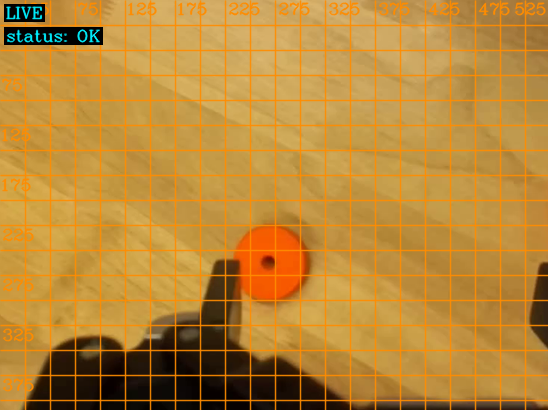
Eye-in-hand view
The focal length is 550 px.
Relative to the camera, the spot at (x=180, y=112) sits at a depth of 28.8 cm.
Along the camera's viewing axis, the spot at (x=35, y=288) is 30.1 cm out.
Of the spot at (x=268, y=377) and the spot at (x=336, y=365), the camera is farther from the spot at (x=336, y=365).
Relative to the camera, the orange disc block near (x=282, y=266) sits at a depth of 26.2 cm.
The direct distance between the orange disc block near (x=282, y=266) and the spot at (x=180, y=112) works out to 9.8 cm.
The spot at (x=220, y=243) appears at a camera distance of 28.0 cm.
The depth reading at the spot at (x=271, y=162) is 27.7 cm.
